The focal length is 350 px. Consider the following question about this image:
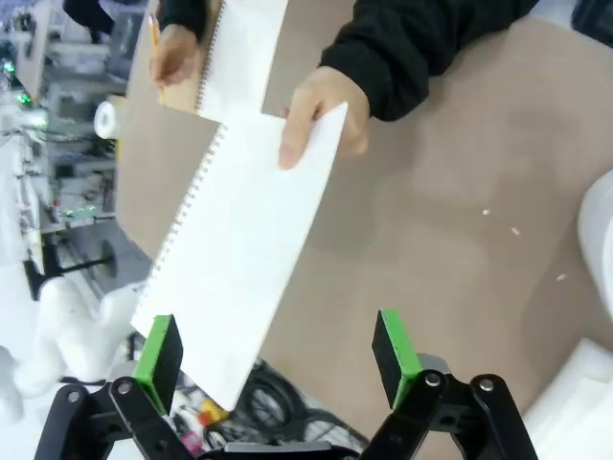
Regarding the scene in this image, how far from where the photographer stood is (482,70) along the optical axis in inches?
11.64

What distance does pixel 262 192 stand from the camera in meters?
0.259

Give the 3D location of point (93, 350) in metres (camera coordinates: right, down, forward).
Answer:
(-0.458, 0.239, 0.621)

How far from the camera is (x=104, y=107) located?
1.693 metres

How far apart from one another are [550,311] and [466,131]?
0.209 metres

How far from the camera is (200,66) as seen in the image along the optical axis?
52.3cm

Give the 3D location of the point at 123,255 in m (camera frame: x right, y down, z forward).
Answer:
(-1.564, 0.143, 2.672)

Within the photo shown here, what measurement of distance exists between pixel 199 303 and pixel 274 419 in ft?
2.257

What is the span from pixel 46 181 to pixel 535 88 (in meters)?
2.768

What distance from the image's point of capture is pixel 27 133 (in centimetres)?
162.5

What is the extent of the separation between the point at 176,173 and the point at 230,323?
463 mm

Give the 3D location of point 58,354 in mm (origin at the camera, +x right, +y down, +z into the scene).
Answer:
(-591, 275, 646)

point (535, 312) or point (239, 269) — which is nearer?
point (239, 269)

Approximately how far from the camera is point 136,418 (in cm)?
7.5

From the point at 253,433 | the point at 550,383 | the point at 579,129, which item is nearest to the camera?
the point at 579,129

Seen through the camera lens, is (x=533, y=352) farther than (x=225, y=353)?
Yes

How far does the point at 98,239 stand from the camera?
297.4cm

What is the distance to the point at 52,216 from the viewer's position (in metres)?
2.189

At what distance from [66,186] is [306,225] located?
310.9 cm

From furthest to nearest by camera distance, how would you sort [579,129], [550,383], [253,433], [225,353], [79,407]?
1. [253,433]
2. [550,383]
3. [579,129]
4. [225,353]
5. [79,407]

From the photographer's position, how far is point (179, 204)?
62.7 centimetres

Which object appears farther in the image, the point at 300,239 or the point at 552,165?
the point at 552,165

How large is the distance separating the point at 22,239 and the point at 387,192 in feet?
8.034
